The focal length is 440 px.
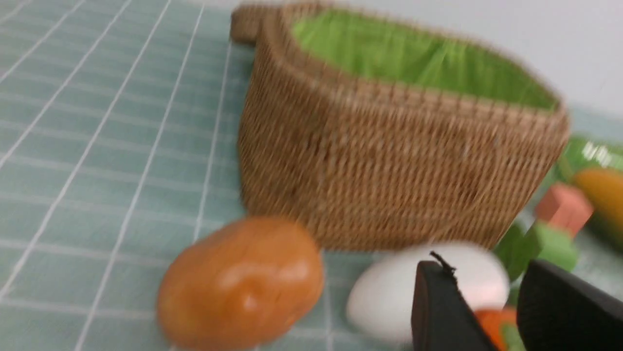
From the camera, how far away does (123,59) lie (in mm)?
517

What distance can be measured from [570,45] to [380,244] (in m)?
0.629

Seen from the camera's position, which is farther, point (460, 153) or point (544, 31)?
point (544, 31)

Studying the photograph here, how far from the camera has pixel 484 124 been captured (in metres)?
0.309

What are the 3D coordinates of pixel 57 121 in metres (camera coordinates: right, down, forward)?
(-0.225, -0.052, 0.387)

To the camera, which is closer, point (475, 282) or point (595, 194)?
point (475, 282)

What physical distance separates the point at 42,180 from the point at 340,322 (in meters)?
0.240

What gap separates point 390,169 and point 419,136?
0.031 meters

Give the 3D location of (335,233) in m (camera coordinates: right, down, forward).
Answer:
(0.016, 0.040, 0.332)

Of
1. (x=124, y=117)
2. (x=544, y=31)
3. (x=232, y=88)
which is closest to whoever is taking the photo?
(x=124, y=117)

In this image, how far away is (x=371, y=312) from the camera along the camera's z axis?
28.5 cm

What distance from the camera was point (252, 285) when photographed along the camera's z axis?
233 millimetres

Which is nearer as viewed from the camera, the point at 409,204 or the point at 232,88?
the point at 409,204

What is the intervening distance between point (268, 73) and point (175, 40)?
365mm

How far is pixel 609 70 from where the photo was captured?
78.9cm

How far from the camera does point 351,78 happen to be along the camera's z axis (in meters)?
0.278

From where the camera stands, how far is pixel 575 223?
44.9 centimetres

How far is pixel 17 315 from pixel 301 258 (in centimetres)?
15.6

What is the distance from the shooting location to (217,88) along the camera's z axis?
535mm

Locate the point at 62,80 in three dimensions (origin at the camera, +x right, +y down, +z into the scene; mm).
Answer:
(-252, -100, 440)

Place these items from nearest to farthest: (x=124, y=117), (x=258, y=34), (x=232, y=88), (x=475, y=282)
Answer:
(x=475, y=282) → (x=258, y=34) → (x=124, y=117) → (x=232, y=88)

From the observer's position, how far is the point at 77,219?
30.5 centimetres

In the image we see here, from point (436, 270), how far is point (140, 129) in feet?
1.227
